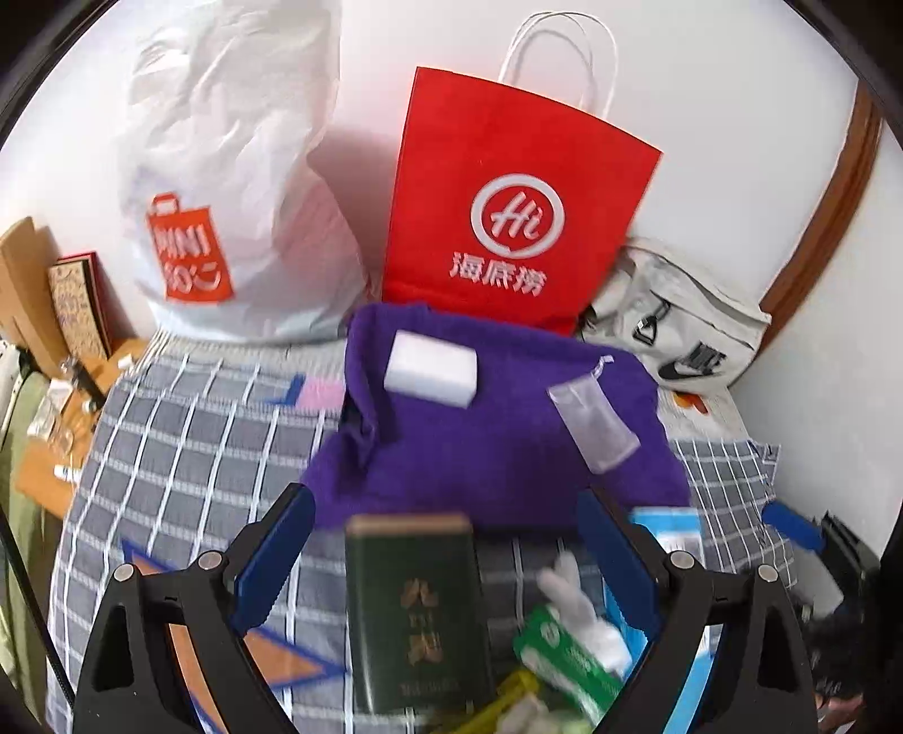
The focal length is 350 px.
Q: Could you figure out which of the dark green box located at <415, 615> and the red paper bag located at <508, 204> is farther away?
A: red paper bag
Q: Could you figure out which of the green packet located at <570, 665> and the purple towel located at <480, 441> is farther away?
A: purple towel
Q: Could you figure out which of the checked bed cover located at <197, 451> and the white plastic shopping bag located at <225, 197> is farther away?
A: checked bed cover
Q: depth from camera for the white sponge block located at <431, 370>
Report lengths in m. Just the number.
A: 0.304
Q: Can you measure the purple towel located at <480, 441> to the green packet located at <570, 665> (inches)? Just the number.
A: 8.2
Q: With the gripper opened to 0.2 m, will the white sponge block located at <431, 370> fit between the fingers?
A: Yes.
